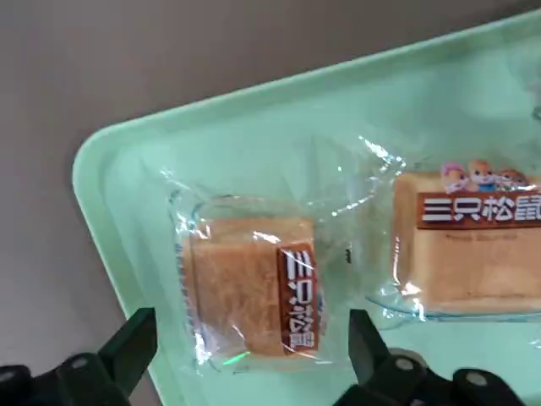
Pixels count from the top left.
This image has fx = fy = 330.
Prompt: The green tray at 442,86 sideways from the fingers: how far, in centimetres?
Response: right: 10.5cm

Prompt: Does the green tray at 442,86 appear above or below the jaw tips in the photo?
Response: above

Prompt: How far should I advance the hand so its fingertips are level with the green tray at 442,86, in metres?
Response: 0.046m

